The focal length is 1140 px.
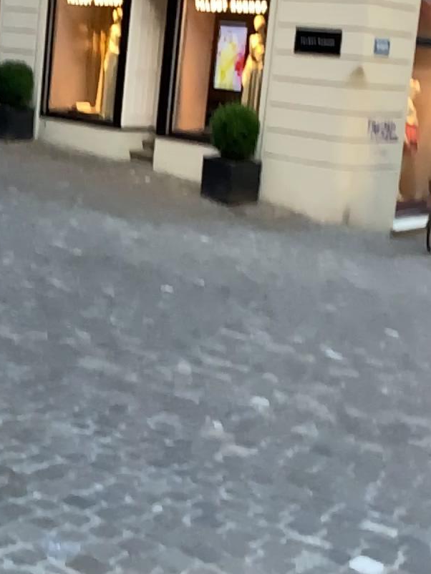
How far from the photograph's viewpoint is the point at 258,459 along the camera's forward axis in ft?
12.7

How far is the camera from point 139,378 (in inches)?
189

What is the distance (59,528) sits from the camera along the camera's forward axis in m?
2.99

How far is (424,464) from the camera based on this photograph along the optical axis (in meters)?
4.14
